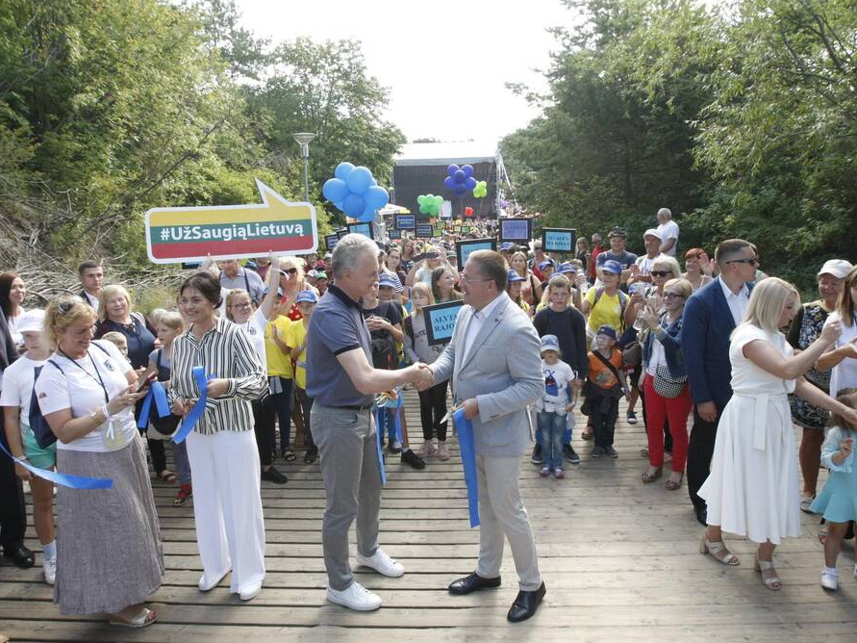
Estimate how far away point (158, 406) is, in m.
3.258
